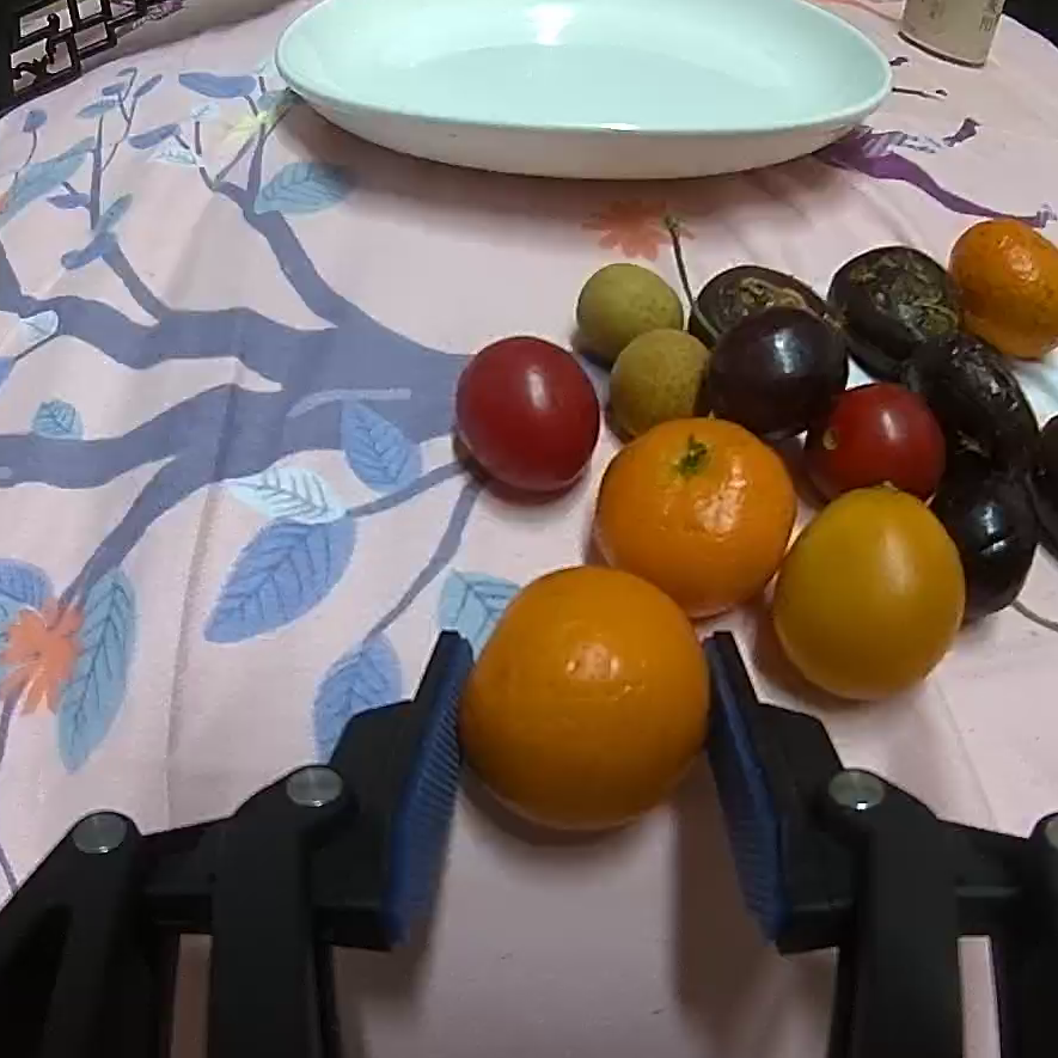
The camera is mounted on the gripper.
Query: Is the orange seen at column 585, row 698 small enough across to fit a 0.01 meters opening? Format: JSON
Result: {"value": false}
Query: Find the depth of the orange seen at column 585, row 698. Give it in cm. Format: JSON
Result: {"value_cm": 9.5}
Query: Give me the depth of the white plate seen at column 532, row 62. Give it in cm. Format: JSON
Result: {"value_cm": 29.4}
